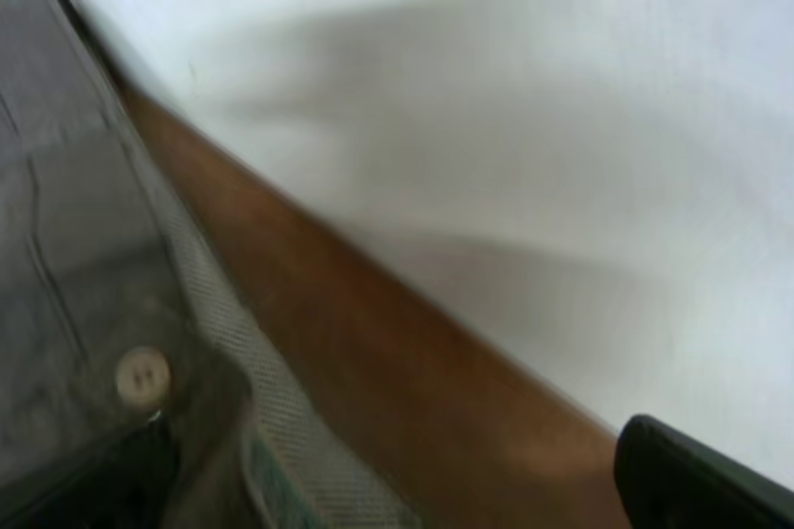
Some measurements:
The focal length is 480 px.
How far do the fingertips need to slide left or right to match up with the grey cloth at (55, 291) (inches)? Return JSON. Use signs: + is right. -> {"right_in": -4.7}
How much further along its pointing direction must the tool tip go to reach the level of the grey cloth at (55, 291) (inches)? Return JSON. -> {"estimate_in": 2.9}
